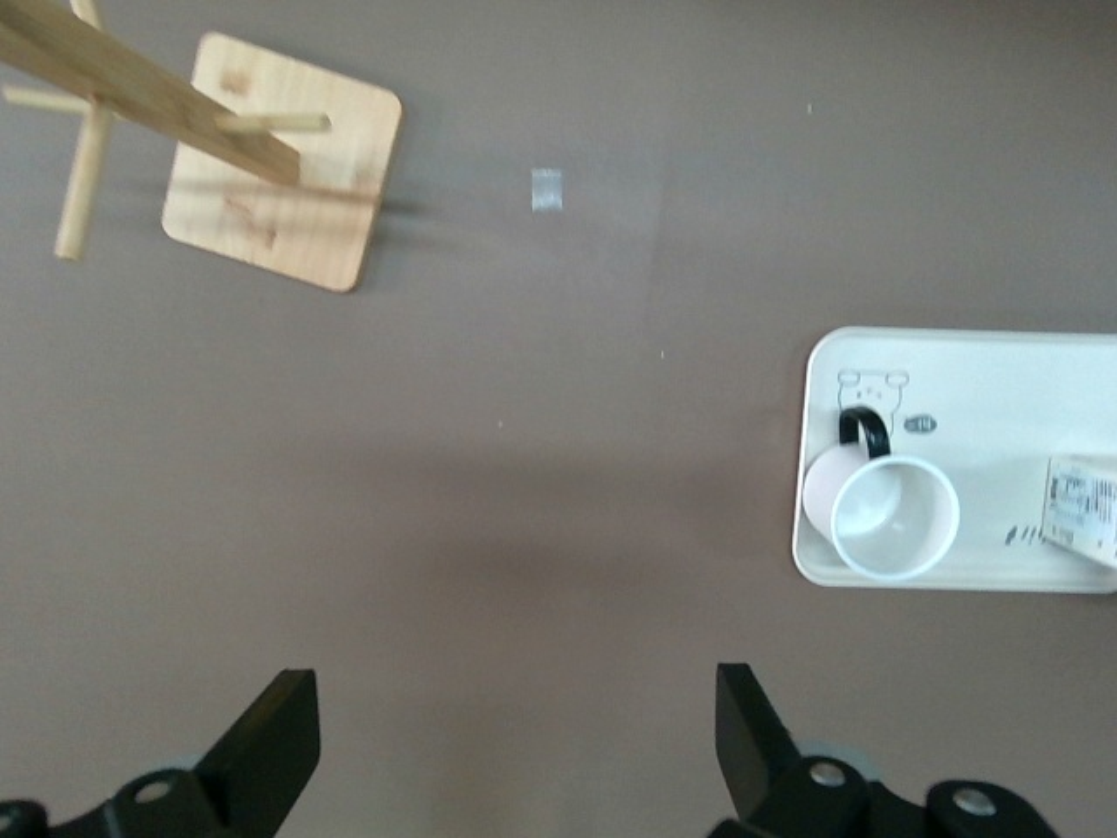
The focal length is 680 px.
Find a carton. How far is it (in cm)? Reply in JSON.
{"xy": [1086, 510], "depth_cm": 53.1}
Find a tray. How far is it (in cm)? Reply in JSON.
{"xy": [978, 377], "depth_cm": 55.8}
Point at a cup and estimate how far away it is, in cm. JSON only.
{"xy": [894, 517], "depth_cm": 57.8}
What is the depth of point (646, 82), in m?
0.526
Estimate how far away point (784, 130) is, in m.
0.531
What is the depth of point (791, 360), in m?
0.559
